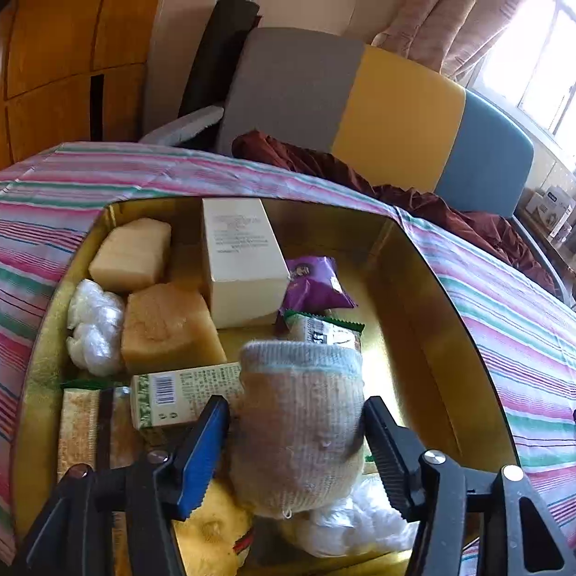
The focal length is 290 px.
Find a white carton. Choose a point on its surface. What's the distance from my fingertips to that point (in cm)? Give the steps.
Where the fingertips would meet: pixel (294, 397), depth ≈ 13.1 cm
White carton: pixel (248, 273), depth ≈ 16.9 cm
Ahead = object depth - fingertip depth = 16.9 - 13.1 = 3.8 cm
Right of the fingertips ≈ -2.8 cm
Down from the fingertips ≈ -6.5 cm
Distance = sqrt(ahead^2 + right^2 + down^2) = sqrt(3.8^2 + (-2.8)^2 + (-6.5)^2) = 8.0 cm
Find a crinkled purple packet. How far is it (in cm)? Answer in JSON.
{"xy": [315, 290], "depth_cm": 20.9}
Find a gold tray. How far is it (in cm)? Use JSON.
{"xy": [423, 363], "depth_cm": 22.1}
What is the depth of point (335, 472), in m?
0.087
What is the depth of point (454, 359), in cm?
19.2
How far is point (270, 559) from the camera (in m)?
0.115
